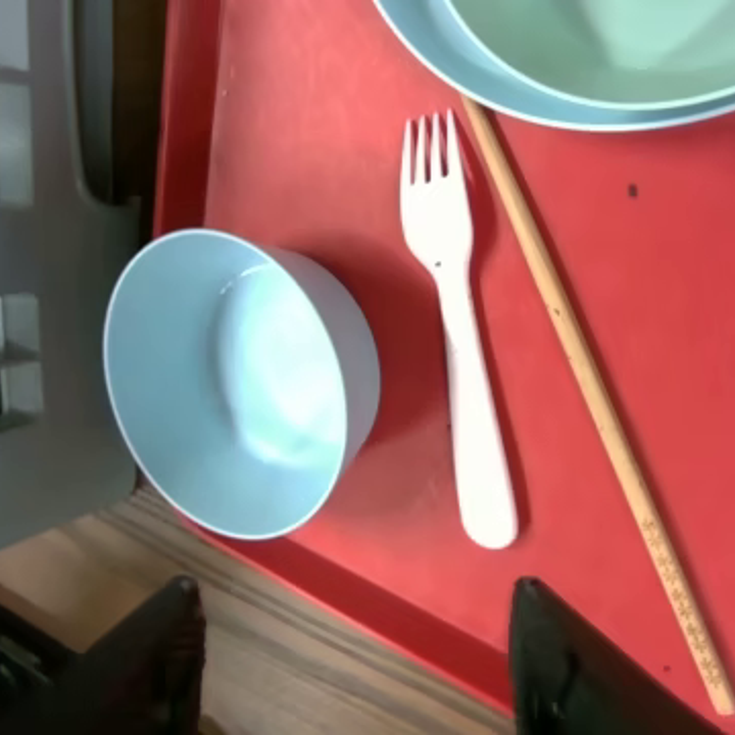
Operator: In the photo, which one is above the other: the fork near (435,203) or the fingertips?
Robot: the fork near (435,203)
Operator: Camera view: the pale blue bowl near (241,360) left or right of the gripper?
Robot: left
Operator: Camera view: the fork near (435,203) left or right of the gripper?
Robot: right
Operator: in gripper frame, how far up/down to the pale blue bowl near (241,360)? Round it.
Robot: down 5 centimetres
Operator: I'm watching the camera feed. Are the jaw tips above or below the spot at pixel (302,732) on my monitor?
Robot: above
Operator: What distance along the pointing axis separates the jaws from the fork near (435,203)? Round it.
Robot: 15 centimetres
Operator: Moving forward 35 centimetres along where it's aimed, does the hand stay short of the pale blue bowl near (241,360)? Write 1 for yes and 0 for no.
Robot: 0
